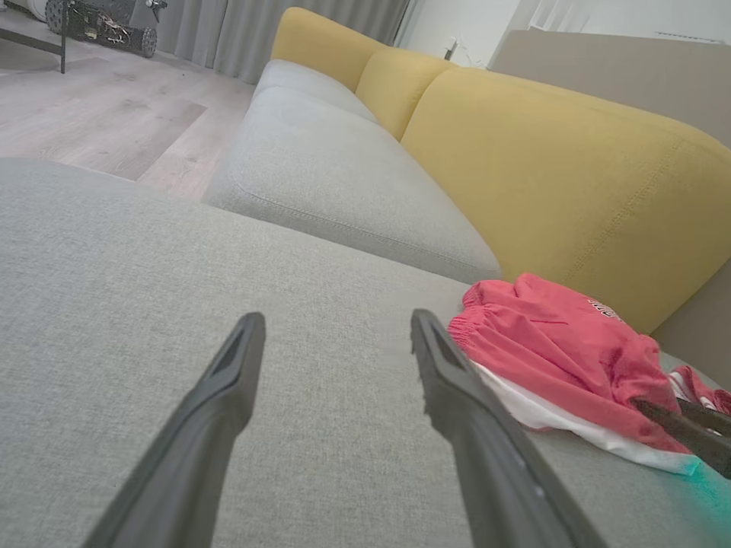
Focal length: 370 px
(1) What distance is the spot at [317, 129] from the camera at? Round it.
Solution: 92 cm
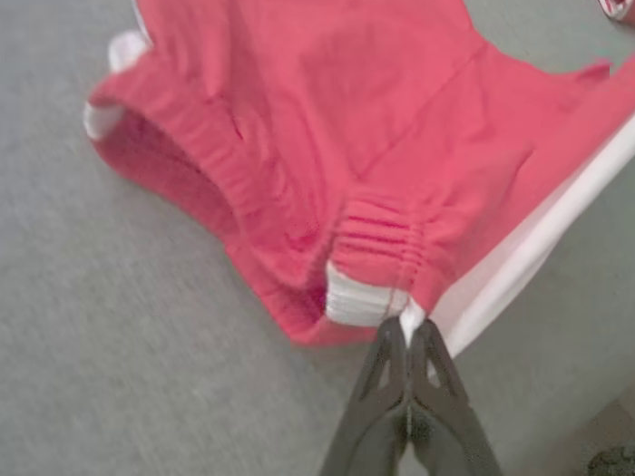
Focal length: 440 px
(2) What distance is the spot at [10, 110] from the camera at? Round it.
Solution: 21 cm
